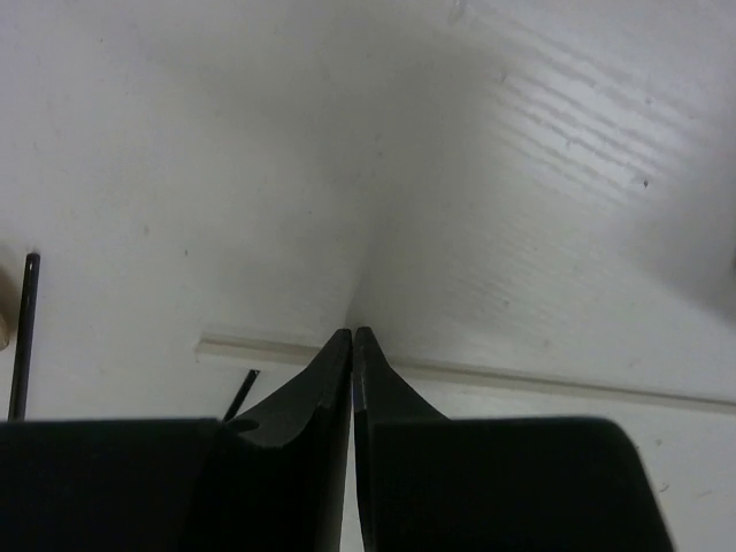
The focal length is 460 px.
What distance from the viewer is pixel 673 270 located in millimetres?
126

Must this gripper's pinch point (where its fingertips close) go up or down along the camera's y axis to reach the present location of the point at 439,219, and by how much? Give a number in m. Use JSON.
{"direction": "up", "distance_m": 0.037}

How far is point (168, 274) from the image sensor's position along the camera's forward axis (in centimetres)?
15.6

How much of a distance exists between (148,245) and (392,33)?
103 mm

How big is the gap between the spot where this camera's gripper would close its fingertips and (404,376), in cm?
2.2

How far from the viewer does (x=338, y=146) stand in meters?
0.130

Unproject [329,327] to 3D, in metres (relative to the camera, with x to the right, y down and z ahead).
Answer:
(-0.014, 0.016, 0.152)

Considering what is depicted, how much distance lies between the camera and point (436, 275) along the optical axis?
13.9 cm

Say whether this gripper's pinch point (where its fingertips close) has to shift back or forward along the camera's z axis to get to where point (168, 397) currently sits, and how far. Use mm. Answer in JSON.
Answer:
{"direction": "forward", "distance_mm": 26}

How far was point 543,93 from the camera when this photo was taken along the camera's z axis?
11.7 centimetres

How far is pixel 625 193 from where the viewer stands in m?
0.122

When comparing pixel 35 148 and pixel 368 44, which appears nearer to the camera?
pixel 368 44

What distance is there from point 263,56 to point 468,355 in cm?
10.8

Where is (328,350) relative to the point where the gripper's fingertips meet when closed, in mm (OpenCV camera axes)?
(-6, 0, -27)

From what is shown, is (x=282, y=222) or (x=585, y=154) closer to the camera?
(x=585, y=154)

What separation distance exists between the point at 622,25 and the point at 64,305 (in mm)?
198

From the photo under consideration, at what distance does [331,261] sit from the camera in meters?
0.143

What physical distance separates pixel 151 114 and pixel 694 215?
0.158 m

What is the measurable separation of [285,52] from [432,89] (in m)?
0.042

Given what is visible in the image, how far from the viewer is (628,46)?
110 mm

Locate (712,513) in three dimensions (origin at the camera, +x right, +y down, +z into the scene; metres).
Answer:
(0.116, 0.079, 0.152)

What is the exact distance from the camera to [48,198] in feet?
0.503

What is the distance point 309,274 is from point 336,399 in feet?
0.213

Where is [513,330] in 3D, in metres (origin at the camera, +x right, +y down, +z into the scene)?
(0.044, 0.016, 0.141)

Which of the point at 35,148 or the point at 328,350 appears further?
the point at 35,148
